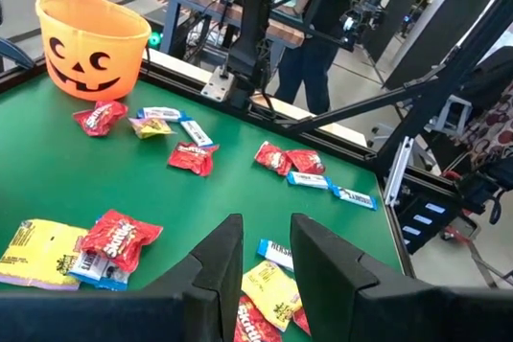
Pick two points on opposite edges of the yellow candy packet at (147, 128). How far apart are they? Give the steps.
Physical span ≈ 6.1 cm
Opposite edges: (133, 128), (170, 128)
Span in pixels = 170 - 133 = 37 px
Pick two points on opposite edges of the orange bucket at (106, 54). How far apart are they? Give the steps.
Physical span ≈ 15.5 cm
Opposite edges: (44, 50), (143, 50)
Span in pixels = 143 - 44 = 99 px
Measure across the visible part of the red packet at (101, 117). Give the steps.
Physical span ≈ 7.6 cm
Opposite edges: (83, 127), (126, 106)
Span in pixels = √((126 - 83)² + (127 - 106)²) = 48 px
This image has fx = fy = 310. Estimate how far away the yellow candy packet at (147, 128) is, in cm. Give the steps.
Distance = focal length × physical span / span in pixels = 310 × 6.1 / 37 = 51.1 cm
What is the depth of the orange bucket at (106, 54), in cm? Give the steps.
Distance = focal length × physical span / span in pixels = 310 × 15.5 / 99 = 48.5 cm
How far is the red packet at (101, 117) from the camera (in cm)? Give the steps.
Distance = focal length × physical span / span in pixels = 310 × 7.6 / 48 = 49.1 cm
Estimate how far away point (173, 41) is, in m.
1.761
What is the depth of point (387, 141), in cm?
68.5
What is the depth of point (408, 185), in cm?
73.3
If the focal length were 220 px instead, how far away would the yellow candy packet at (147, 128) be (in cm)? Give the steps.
Distance = focal length × physical span / span in pixels = 220 × 6.1 / 37 = 36.3 cm
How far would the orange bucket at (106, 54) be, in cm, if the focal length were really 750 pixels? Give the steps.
Distance = focal length × physical span / span in pixels = 750 × 15.5 / 99 = 117.4 cm
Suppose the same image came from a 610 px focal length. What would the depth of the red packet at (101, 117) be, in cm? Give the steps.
Distance = focal length × physical span / span in pixels = 610 × 7.6 / 48 = 96.6 cm
